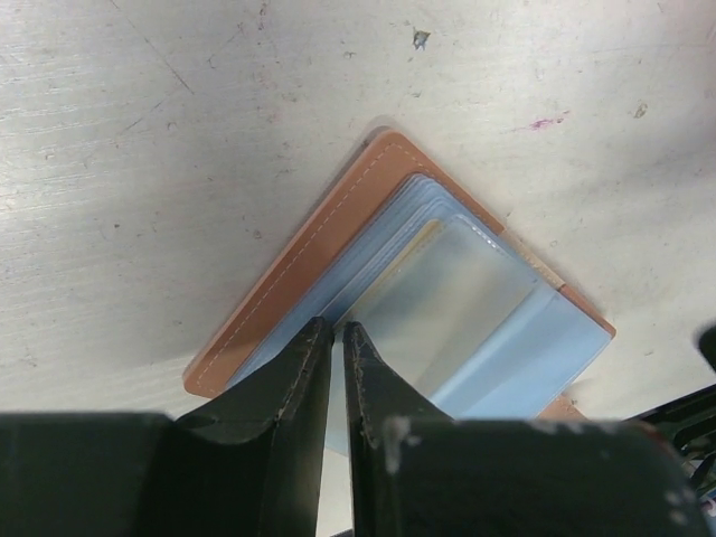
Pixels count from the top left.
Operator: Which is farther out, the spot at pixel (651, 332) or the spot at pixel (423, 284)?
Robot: the spot at pixel (651, 332)
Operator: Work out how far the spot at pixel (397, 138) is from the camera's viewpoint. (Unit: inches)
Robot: approx. 5.5 in
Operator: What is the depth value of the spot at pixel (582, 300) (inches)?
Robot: approx. 8.4 in
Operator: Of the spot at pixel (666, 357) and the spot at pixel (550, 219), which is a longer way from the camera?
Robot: the spot at pixel (666, 357)
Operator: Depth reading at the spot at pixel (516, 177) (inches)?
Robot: approx. 6.5 in
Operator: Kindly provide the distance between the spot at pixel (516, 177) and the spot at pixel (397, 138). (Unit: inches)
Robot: approx. 2.0 in
